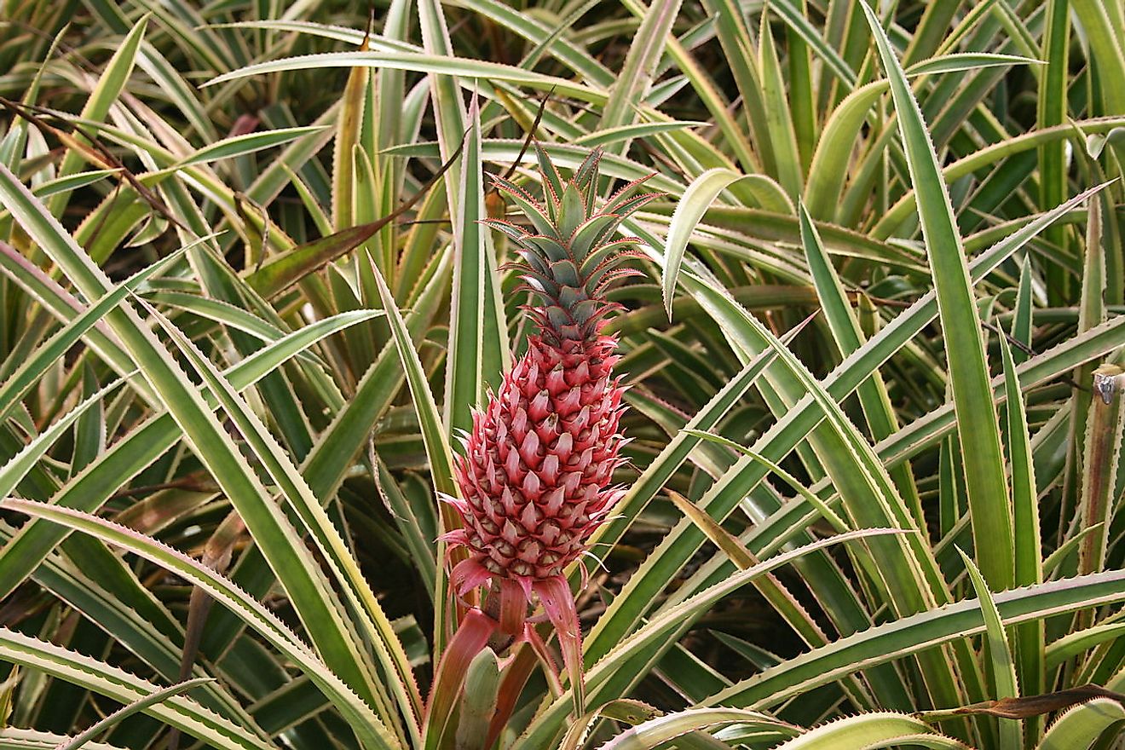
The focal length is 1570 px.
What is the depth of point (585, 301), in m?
0.930
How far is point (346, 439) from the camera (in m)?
1.301
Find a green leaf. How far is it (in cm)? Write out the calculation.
Position in the image: (966, 63)
Opposite edges: (906, 69), (1041, 60)
Size in the image = √((1041 - 906)² + (69 - 60)²) = 135 px
Real size ≈ 11.9 cm
Depth = focal length · real size / size in the image = 1570 · 11.9 / 135 = 138.4 cm
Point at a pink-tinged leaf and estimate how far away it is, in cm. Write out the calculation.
Position in the image: (565, 631)
Opposite edges: (552, 578), (580, 715)
Size in the image = √((580 - 552)² + (715 - 578)²) = 140 px
Real size ≈ 8.9 cm
Depth = focal length · real size / size in the image = 1570 · 8.9 / 140 = 99.8 cm
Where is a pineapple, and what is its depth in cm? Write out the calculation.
Position in the image: (548, 411)
Opposite edges: (516, 636), (597, 150)
Size in the image = √((597 - 516)² + (636 - 150)²) = 493 px
Real size ≈ 29.8 cm
Depth = focal length · real size / size in the image = 1570 · 29.8 / 493 = 94.9 cm
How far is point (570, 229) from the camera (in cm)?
93.1
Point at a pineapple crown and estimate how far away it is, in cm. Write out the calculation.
Position in the image: (570, 246)
Opposite edges: (570, 338), (593, 150)
Size in the image = √((593 - 570)² + (338 - 150)²) = 189 px
Real size ≈ 11.3 cm
Depth = focal length · real size / size in the image = 1570 · 11.3 / 189 = 93.9 cm
